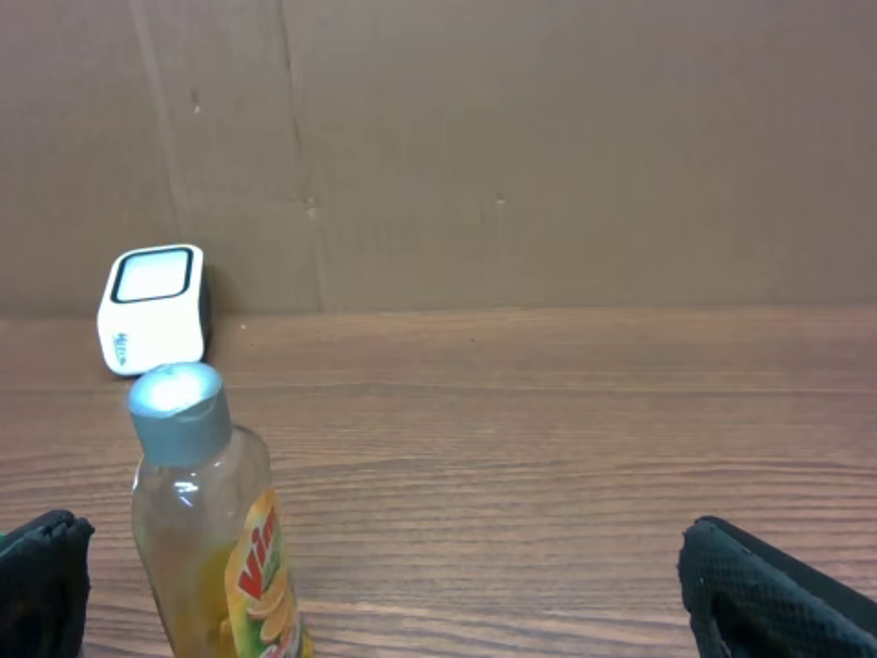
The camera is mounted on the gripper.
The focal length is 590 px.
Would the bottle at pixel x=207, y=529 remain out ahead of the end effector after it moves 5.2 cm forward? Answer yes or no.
Yes
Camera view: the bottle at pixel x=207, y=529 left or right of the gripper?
left
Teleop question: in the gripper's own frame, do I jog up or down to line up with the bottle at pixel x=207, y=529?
Down
